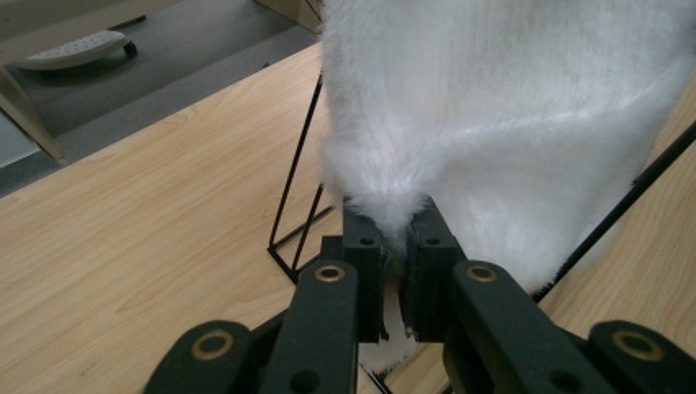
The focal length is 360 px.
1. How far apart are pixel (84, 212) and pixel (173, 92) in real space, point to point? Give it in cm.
124.9 cm.
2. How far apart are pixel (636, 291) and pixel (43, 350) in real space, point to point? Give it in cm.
41.5 cm.
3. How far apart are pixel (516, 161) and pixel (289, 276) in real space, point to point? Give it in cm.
20.4 cm.
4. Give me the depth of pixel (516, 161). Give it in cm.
9.7 cm.
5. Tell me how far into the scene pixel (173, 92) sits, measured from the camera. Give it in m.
1.395 m.
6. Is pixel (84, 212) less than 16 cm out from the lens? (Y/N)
N.
